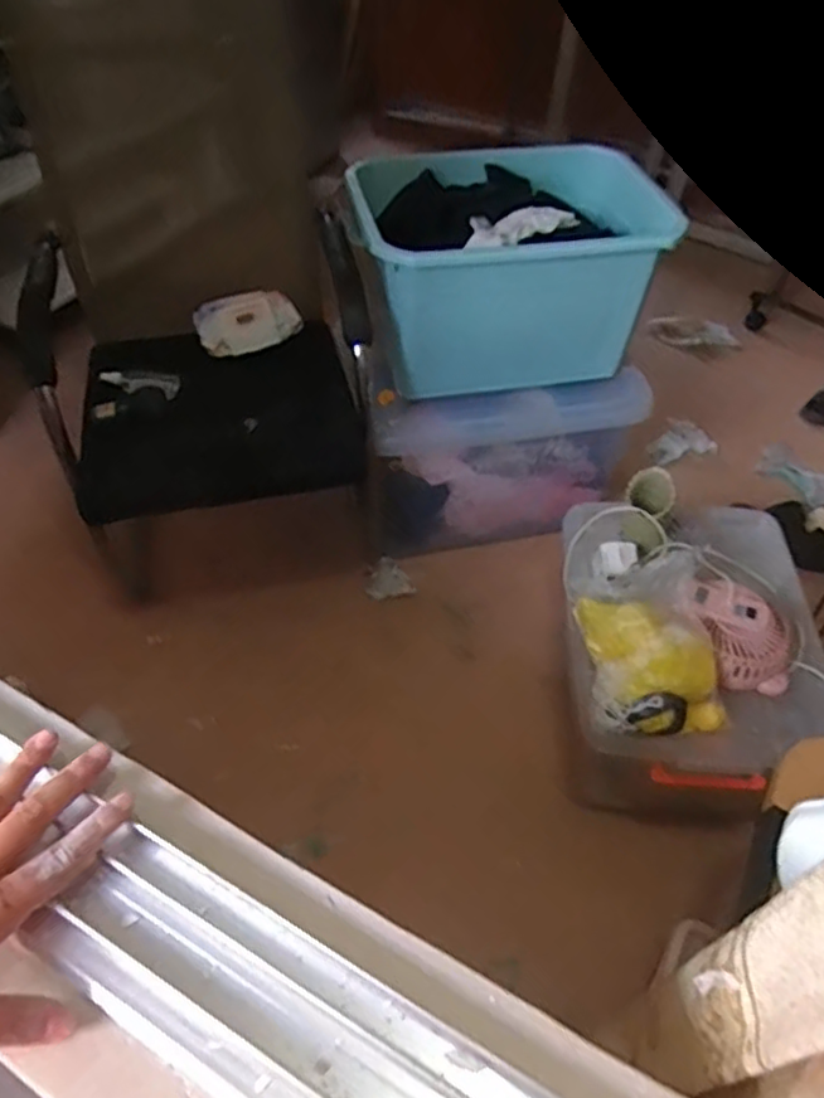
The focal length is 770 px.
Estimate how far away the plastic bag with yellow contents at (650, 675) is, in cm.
108.4
